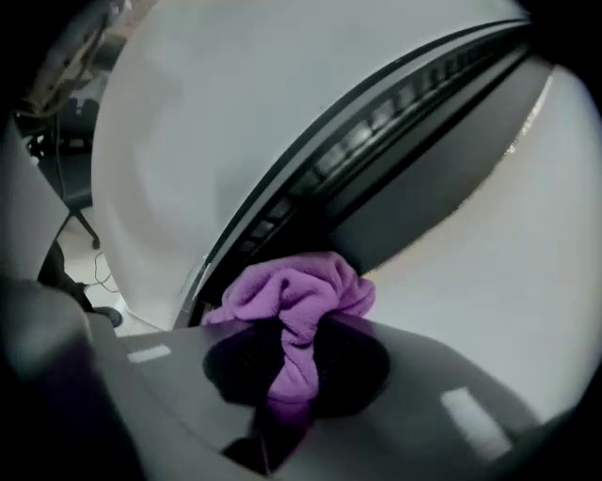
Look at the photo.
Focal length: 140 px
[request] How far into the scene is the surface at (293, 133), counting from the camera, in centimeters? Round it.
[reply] 12 cm from the camera.
